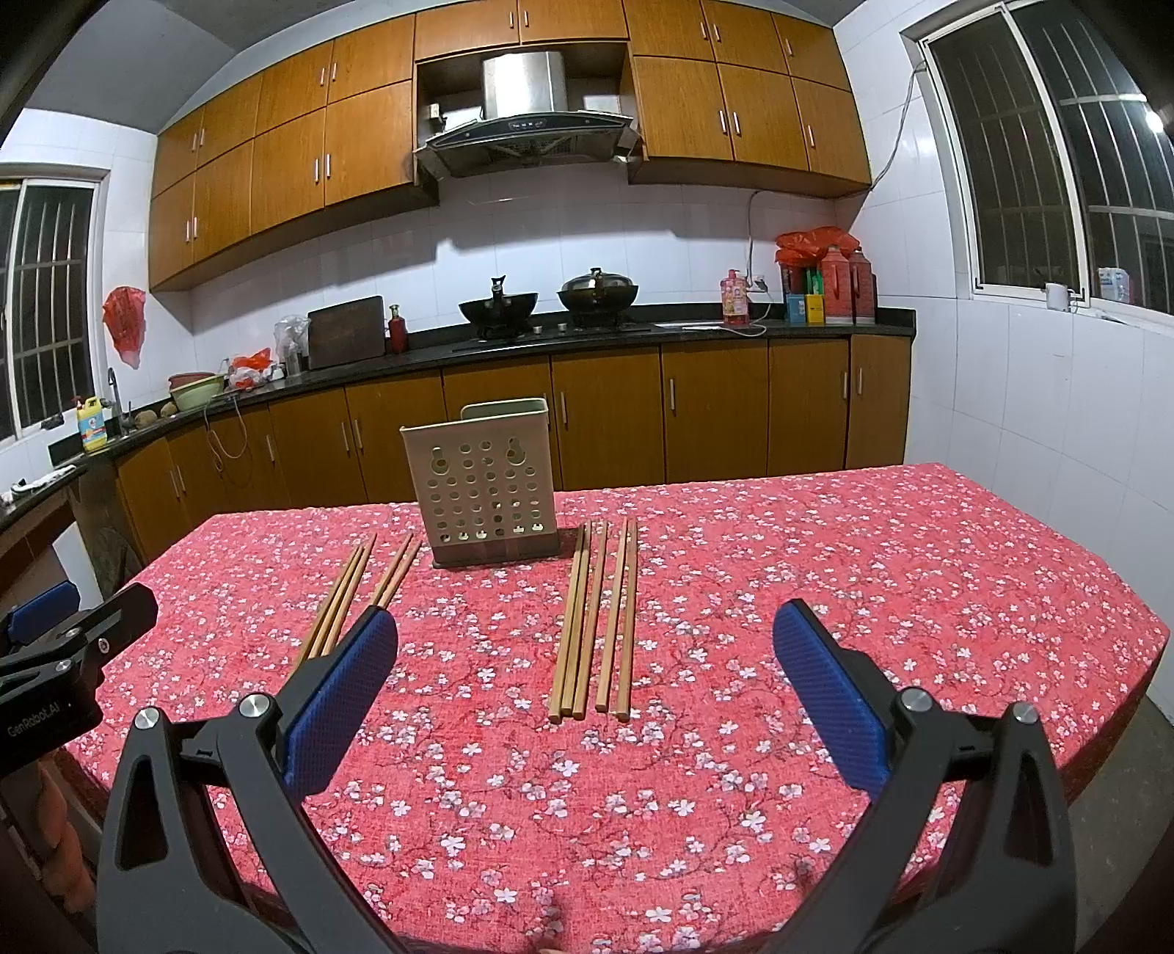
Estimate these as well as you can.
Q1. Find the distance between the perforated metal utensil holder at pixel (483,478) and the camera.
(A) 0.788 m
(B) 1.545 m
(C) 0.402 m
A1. C

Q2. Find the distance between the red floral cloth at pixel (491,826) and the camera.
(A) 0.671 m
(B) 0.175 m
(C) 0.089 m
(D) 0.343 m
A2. B

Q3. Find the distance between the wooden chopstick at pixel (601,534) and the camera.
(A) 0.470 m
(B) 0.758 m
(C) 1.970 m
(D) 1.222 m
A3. A

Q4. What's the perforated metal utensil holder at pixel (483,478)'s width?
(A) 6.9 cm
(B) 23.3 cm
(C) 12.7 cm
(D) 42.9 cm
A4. C

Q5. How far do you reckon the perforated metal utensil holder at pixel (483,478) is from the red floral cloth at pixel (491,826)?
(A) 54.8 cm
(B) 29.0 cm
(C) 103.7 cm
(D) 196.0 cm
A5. B

